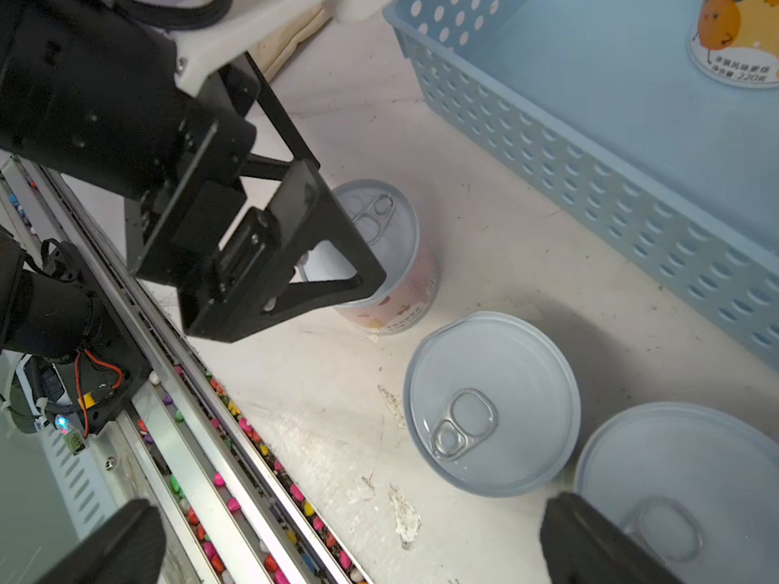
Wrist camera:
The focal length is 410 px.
<question>Calculate the gripper-frame translation, excluding approach, that aligns the gripper with the blue basket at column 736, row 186.</question>
<answer>21.1 cm to the right / 3.4 cm up</answer>
<question>how much to move the arm left or right and up or down so it lines up with the pink can</question>
<answer>1.7 cm to the right / 1.8 cm up</answer>
<question>At what distance from the camera does the pink can appear?</question>
<answer>Roughly 23.6 cm</answer>
